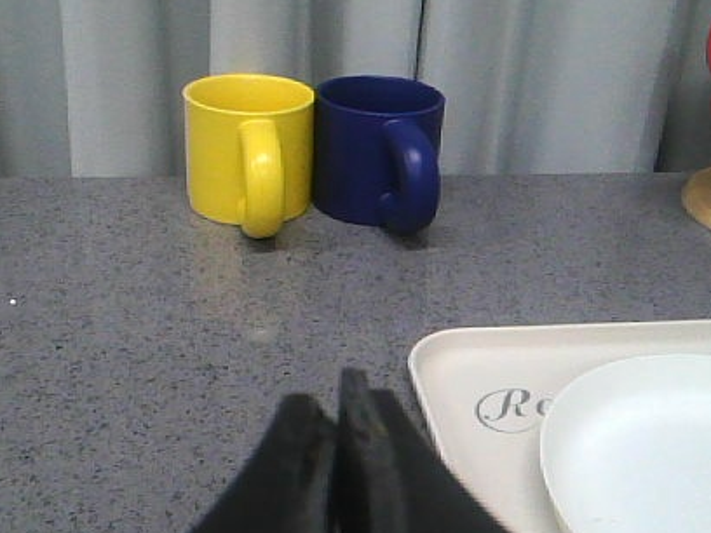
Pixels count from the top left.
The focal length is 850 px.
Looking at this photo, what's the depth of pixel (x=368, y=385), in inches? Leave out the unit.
16.0
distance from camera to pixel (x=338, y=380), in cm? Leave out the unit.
42.6
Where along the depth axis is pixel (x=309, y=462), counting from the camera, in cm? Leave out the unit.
9.8
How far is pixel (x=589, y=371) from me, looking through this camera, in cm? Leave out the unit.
40.7
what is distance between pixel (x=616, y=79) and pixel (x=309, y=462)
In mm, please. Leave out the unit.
622
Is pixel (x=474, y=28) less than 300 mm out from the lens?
no
